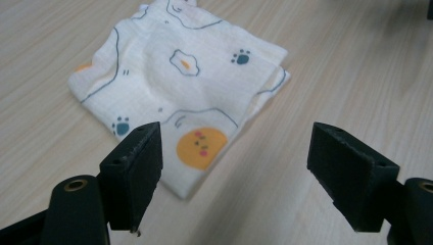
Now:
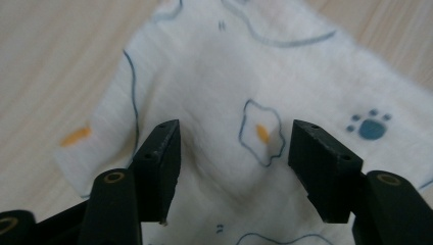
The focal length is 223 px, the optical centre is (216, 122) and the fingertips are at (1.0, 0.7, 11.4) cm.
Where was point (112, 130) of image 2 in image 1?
[104, 62]
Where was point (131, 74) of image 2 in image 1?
[116, 37]
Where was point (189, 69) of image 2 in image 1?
[147, 37]
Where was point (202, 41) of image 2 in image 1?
[155, 26]
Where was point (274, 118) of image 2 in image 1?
[193, 59]
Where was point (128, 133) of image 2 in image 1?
[113, 62]
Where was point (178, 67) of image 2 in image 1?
[141, 36]
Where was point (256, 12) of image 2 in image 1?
[185, 15]
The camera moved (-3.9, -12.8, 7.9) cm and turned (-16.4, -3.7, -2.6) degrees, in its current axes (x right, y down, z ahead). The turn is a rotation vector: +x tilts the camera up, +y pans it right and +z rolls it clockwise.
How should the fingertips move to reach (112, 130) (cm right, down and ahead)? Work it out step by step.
Match in image 1: (104, 62)
Lens distortion: small
Without the rotation = (104, 62) rotated by (16.4, 3.7, 2.6) degrees = (113, -17)
Shift in y = -17 - 130 = -147 px
Pixels from centre = -17 - 122 = -139 px
Depth = (focal length · move down - pixels from centre · move ahead) / shift = (223 · (-12.8) - (-139) · 7.9) / (-147) = (-2854.4 - (-1098.1)) / (-147) = -1756.3 / (-147) = 11.9 cm
Right of the camera = (x - centre x) · depth / focal length = (112 - 216) · 11.9 / 223 = -5.5 cm
Down from the camera = (y - centre y) · depth / focal length = (130 - 122) · 11.9 / 223 = 0.4 cm
Offset = (right, down, depth) - fingertips = (-5.5, 0.4, 11.9) - (1.0, 0.7, 11.4) = (-6.5, -0.3, 0.5) cm
Between the fingers? no
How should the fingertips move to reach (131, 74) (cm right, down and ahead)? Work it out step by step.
Match in image 1: (116, 37)
Lens distortion: small
Without the rotation = (116, 37) rotated by (16.4, 3.7, 2.6) degrees = (123, -49)
Shift in y = -49 - 74 = -123 px
Pixels from centre = -49 - 122 = -171 px
Depth = (focal length · move down - pixels from centre · move ahead) / shift = (223 · (-12.8) - (-171) · 7.9) / (-123) = (-2854.4 - (-1350.9)) / (-123) = -1503.5 / (-123) = 12.2 cm
Right of the camera = (x - centre x) · depth / focal length = (131 - 216) · 12.2 / 223 = -4.7 cm
Down from the camera = (y - centre y) · depth / focal length = (74 - 122) · 12.2 / 223 = -2.6 cm
Offset = (right, down, depth) - fingertips = (-4.7, -2.6, 12.2) - (1.0, 0.7, 11.4) = (-5.7, -3.3, 0.8) cm
Between the fingers? no
